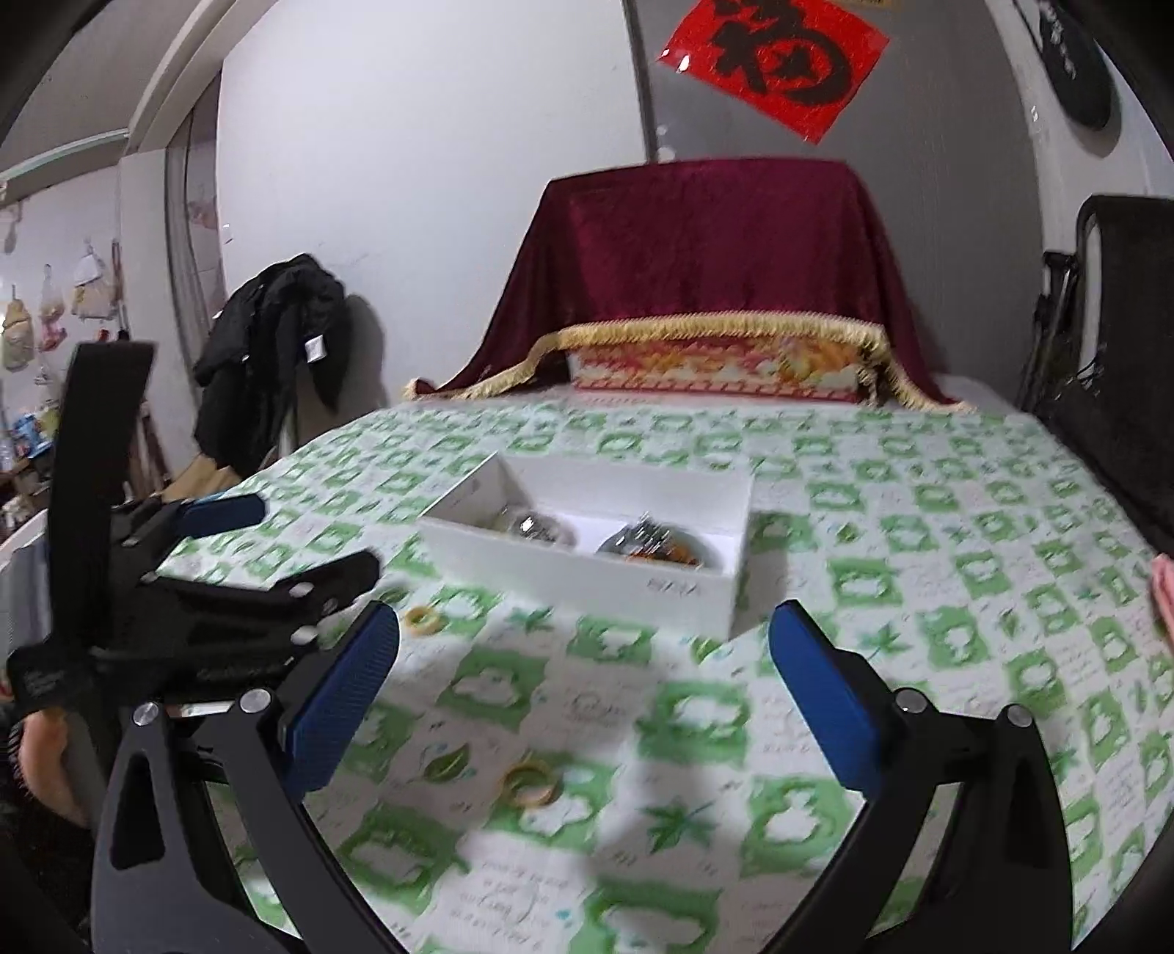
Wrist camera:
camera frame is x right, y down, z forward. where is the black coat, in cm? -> (-77.0, -30.6, 82.1)
